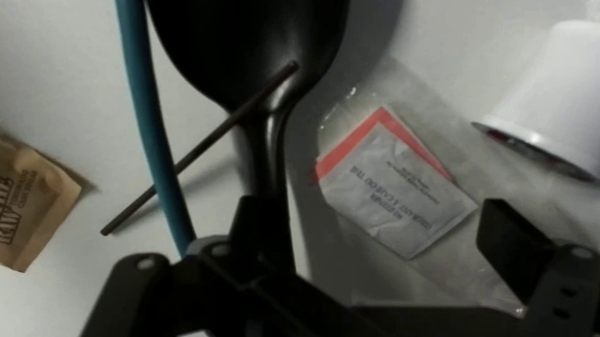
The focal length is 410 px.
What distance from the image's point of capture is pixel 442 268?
0.676ft

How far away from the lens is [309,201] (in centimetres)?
18.5

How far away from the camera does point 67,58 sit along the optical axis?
0.500 ft

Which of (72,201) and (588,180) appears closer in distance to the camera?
(588,180)

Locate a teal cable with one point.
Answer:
(143, 77)

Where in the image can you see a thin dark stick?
(199, 147)

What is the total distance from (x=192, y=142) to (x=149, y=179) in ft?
0.085

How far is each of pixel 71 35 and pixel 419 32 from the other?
0.427ft

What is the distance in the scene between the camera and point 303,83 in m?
0.147

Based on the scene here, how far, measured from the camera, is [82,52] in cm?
15.2

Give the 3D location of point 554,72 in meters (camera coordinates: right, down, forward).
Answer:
(0.088, -0.034, 0.144)

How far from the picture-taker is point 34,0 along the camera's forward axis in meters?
0.144

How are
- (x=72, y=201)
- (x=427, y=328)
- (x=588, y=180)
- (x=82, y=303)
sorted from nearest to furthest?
(x=427, y=328) → (x=588, y=180) → (x=72, y=201) → (x=82, y=303)

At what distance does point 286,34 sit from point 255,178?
5.5cm

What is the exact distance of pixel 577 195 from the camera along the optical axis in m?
0.170

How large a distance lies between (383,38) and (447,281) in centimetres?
12.7

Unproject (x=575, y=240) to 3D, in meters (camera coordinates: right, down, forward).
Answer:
(0.134, 0.035, 0.203)

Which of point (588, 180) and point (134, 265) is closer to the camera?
point (134, 265)

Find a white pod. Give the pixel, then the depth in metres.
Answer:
[574, 100], 0.139 metres

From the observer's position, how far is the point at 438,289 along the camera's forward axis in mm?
212
